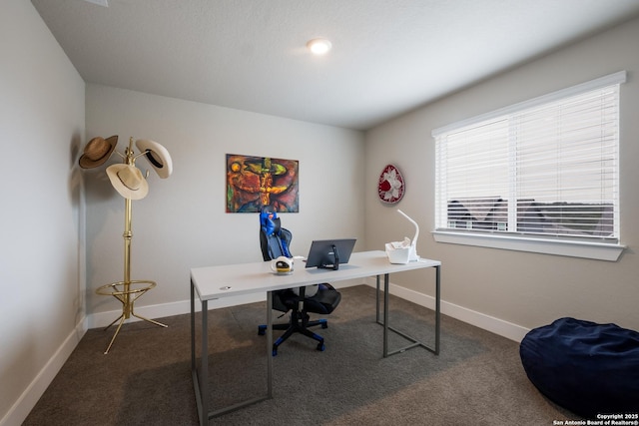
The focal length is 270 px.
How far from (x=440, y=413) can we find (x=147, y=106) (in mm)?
3798

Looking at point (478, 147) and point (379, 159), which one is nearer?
point (478, 147)

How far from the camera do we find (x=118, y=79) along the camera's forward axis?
8.82 feet

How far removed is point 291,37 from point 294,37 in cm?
2

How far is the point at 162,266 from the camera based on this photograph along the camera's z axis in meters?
3.09

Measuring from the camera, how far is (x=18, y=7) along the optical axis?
1595mm

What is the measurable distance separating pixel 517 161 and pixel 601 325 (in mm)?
1435

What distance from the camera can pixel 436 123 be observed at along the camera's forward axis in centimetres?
323

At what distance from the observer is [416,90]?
2.95 meters

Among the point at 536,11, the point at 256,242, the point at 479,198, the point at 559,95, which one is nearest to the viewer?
the point at 536,11

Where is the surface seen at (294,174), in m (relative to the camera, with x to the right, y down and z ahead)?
(-0.36, -0.55, 3.84)

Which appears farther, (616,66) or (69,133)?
(69,133)

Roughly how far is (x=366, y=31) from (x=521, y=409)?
2669mm

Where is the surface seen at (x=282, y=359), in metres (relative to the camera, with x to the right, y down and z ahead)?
(-0.30, 1.18, 2.19)

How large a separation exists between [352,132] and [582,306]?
134 inches

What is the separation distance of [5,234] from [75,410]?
3.64ft

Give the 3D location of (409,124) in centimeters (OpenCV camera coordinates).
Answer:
(120, -118, 361)

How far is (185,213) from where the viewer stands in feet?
10.5

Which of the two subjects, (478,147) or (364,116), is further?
(364,116)

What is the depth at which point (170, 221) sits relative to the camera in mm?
3125

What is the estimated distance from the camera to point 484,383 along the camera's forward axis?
6.16 ft

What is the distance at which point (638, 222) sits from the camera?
186 centimetres

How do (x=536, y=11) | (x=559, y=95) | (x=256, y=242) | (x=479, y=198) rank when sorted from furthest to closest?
(x=256, y=242) > (x=479, y=198) > (x=559, y=95) > (x=536, y=11)
